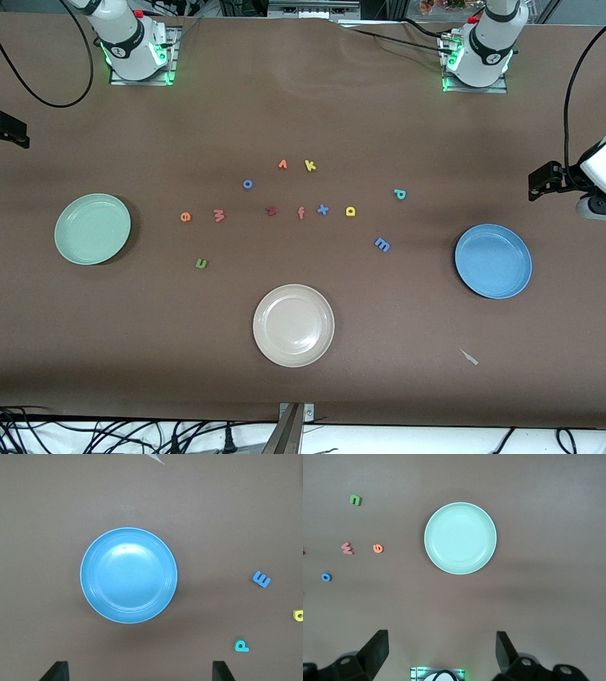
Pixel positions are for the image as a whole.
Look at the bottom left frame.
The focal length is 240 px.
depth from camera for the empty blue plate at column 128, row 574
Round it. 51 centimeters
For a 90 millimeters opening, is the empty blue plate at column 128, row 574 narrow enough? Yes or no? no
